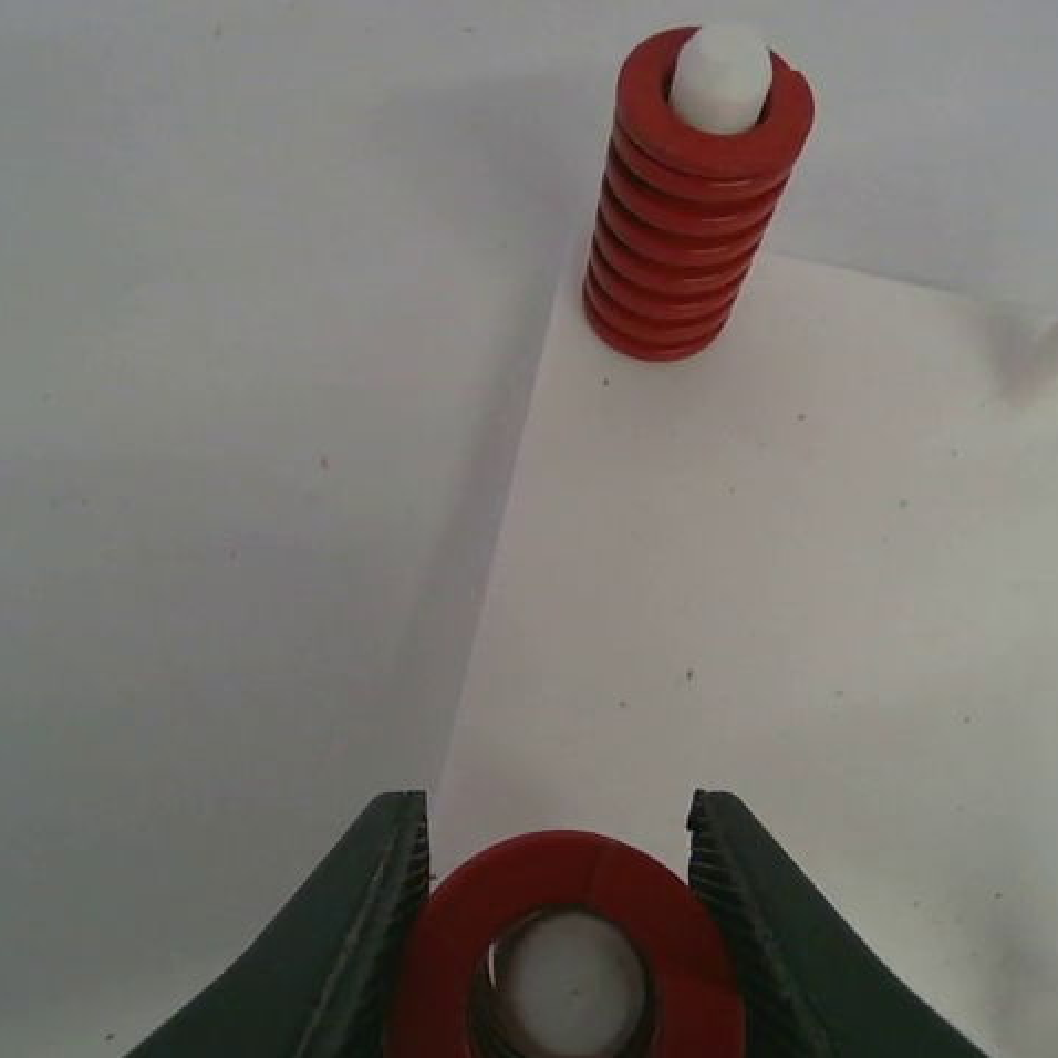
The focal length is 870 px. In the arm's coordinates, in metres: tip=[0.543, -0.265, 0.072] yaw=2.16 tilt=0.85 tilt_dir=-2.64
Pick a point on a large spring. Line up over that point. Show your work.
Large spring: at (689, 198)
Where the gripper would land: (563, 852)
Offset right in the image ≈ 0.019 m
Offset up in the image ≈ 0.092 m
Image right, in the arm's axes = (cos(yaw), sin(yaw)) = (cos(2.16), sin(2.16)) = (-0.556, 0.831)
Image up, in the arm's axes = (-sin(yaw), cos(yaw)) = (-0.831, -0.556)
Move = offset right · image right + offset up · image up = 0.019 · (-0.556, 0.831) + 0.092 · (-0.831, -0.556) = (-0.087, -0.035) m
Target = tip + move = (0.543, -0.265) + (-0.087, -0.035) = (0.456, -0.300) m
Length of the move = √((-0.087)² + (-0.035)²) = 0.094 m
Lined up already (within 0.02 m)? 0.094 ≥ 0.02, so no
